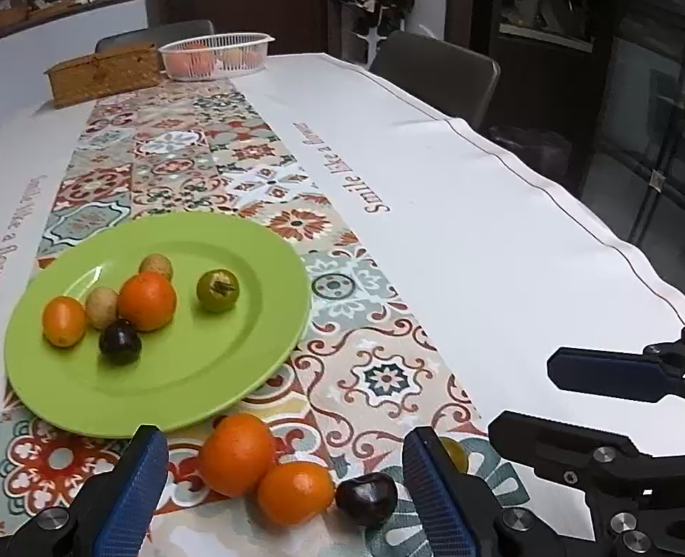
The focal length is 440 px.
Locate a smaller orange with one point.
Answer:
[296, 493]

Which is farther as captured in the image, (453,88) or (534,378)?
(453,88)

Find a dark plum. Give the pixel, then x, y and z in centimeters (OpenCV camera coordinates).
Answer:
(366,500), at (1.3, 9.7, 17.6)

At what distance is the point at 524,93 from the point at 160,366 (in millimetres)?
2311

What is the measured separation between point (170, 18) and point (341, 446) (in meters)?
2.35

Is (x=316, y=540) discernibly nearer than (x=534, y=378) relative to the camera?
Yes

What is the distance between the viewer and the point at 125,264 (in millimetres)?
318

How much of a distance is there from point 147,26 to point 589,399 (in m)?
1.95

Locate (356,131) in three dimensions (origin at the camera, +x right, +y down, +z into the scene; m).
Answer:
(0.022, -0.204, 0.587)

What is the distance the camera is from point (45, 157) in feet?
1.78

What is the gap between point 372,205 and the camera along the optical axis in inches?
16.51

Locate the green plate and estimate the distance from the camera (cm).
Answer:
(219,368), 24.0 cm

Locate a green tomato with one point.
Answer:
[455,453]

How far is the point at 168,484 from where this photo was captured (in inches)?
7.59

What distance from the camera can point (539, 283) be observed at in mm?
343

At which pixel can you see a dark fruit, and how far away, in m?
(120, 341), 0.236 m

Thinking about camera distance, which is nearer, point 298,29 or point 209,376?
point 209,376

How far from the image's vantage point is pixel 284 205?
1.359 feet

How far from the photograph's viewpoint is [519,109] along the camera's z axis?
6.768ft

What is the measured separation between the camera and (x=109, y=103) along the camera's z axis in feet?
2.48

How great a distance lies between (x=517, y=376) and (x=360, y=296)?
12.4cm

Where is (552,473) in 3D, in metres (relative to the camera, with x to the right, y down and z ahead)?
(0.067, 0.058, 0.115)
